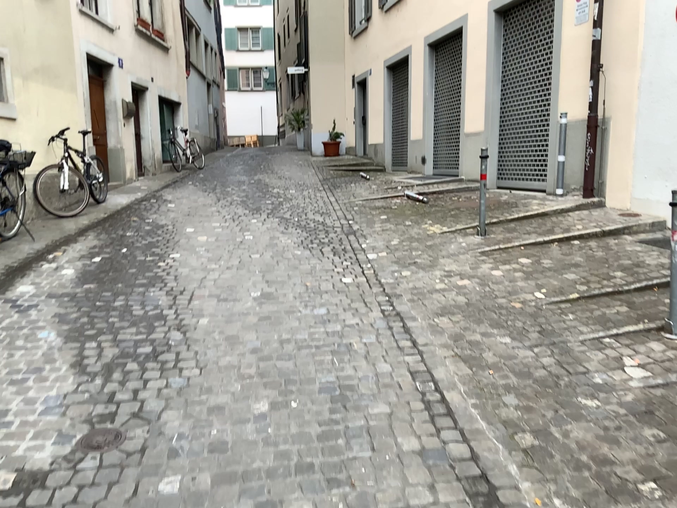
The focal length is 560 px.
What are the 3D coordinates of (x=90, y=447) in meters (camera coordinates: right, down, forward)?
(-0.99, 0.79, 2.30)

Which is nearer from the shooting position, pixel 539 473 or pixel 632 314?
pixel 539 473

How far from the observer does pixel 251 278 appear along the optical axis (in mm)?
4516

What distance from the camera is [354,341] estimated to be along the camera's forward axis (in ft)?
10.8

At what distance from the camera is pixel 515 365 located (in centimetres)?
298

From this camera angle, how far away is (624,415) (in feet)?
8.22

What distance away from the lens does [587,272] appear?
4438 millimetres

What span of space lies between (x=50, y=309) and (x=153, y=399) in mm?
1613

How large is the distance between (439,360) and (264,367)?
0.94m

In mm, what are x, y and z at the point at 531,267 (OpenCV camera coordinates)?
(1628, 106, 4609)

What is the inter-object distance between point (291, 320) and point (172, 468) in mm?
1542

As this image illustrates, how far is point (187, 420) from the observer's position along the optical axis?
2484 mm

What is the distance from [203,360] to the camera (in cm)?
306

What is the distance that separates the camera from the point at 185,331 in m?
3.44

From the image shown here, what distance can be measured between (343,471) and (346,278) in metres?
2.45

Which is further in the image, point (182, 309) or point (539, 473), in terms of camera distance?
point (182, 309)

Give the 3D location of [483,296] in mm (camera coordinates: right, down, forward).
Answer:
(1074, 299, 4000)

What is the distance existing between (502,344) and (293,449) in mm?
1521

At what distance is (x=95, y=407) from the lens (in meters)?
2.59

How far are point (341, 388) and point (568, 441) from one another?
3.39ft
